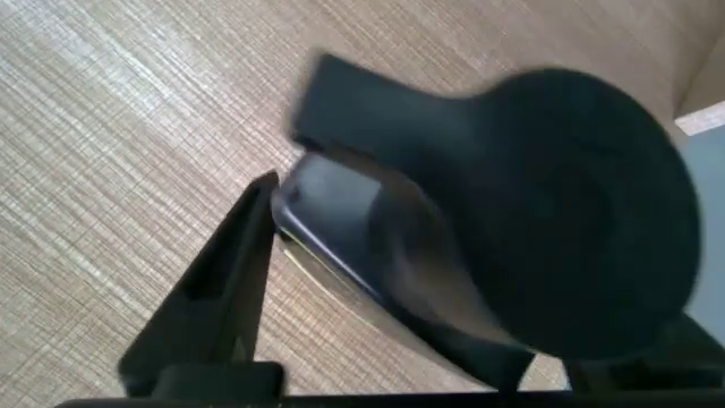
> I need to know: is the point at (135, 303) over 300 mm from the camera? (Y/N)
N
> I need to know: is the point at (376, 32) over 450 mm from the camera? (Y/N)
N
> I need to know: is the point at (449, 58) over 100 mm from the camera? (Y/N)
Y
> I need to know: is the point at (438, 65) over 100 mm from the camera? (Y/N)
Y
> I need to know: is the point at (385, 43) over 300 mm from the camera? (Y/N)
N
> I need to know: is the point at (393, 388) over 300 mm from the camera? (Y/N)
N
